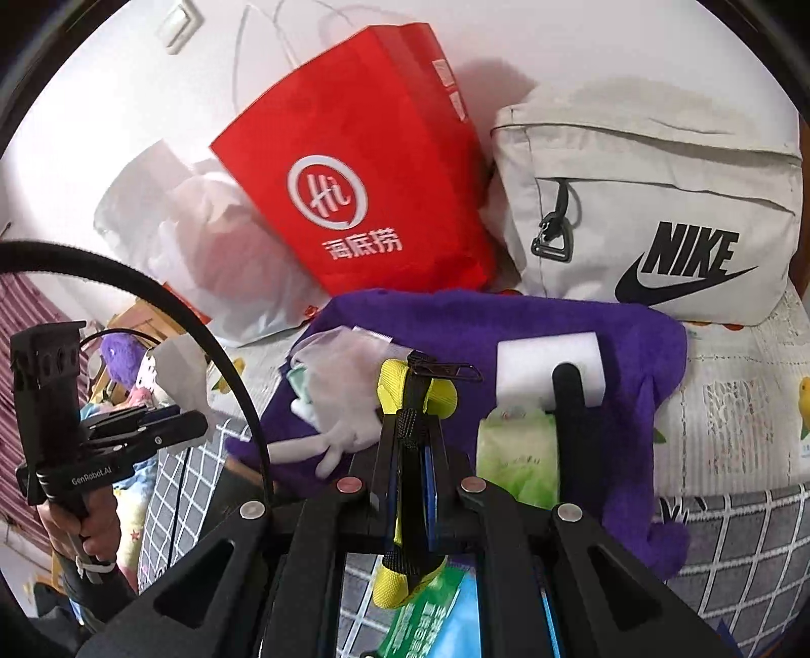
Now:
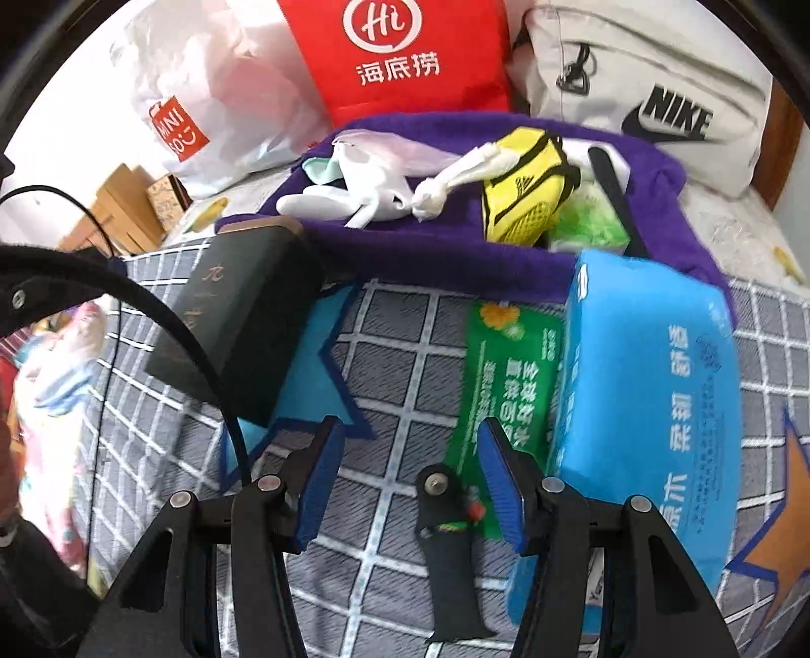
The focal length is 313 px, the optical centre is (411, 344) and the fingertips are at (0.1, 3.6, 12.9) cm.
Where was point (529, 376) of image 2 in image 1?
[440, 615]
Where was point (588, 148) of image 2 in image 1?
[554, 365]
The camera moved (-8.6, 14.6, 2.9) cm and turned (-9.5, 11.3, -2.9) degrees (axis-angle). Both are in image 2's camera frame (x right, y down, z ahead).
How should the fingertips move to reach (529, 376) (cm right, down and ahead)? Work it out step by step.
Match in image 1: (440, 615)
Lens distortion: large, but it has little effect on this depth
With the camera's turn undone = (440, 615) rotated by (9.5, -11.3, 2.9) degrees = (367, 536)
Disparity in x = 367 − 529 = -162 px
Pixels from centre = 367 − 411 = -44 px
Depth = (focal length × move right − pixels from centre × move ahead) / disparity = (313 × (-8.6) − (-44) × 2.9) / (-162) = (-2691.8 − (-127.6)) / (-162) = -2564.2 / (-162) = 15.8 cm
Right of the camera ≈ 6.3 cm
Down from the camera ≈ 1.7 cm
Offset = (right, down, depth) − fingertips = (6.3, 1.7, 15.8) − (0.1, 3.6, 12.9) = (6.2, -1.9, 2.9) cm
Between the fingers? no
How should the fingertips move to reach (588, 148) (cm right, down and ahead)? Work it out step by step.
Match in image 1: (554, 365)
Lens distortion: too large to triangulate
Depth ≈ 19.3 cm
Right of the camera ≈ 14.9 cm
Down from the camera ≈ -16.6 cm
Offset = (right, down, depth) − fingertips = (14.9, -16.6, 19.3) − (0.1, 3.6, 12.9) = (14.8, -20.2, 6.4) cm
Between the fingers? no
